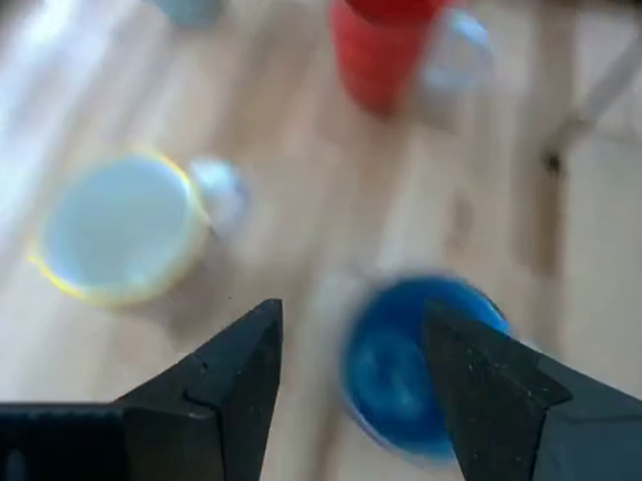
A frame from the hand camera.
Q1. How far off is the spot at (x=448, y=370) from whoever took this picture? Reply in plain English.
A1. About 89 millimeters.

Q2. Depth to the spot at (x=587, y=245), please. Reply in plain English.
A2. That's 285 millimeters.

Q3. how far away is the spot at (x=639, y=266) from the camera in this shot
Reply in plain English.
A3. 280 millimeters.

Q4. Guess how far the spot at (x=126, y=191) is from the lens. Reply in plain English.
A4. Around 240 millimeters.

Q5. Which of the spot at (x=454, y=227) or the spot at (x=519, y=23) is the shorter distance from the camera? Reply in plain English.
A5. The spot at (x=454, y=227), it seems.

